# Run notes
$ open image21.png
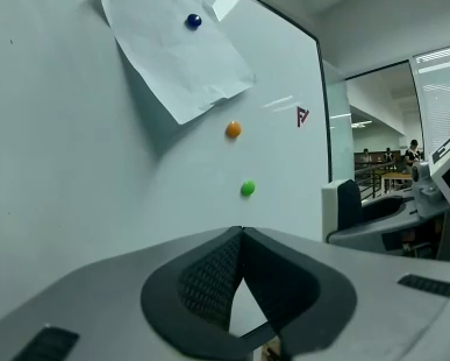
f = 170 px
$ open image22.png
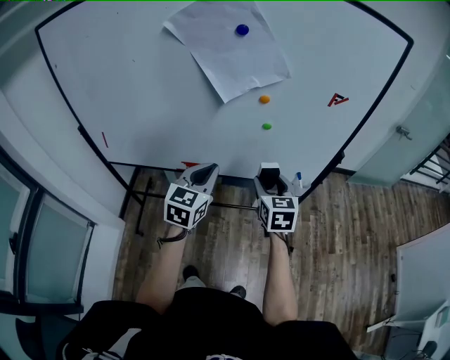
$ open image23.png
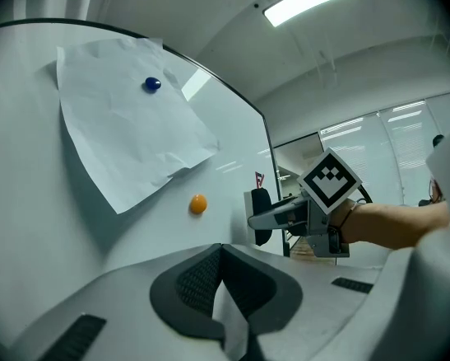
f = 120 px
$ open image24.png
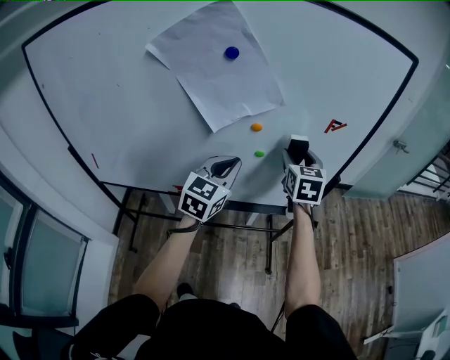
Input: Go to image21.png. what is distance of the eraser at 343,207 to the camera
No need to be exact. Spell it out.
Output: Seventeen centimetres.
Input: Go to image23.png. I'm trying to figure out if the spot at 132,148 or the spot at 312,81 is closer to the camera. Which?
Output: The spot at 132,148.
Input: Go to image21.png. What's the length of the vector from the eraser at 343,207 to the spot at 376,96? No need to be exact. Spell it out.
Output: Three hundred thirty-two centimetres.
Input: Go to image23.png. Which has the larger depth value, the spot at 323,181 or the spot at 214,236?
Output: The spot at 214,236.
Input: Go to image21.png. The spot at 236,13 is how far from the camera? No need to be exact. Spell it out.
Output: Twenty-nine centimetres.
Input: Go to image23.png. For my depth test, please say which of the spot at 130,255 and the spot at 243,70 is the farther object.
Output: The spot at 243,70.
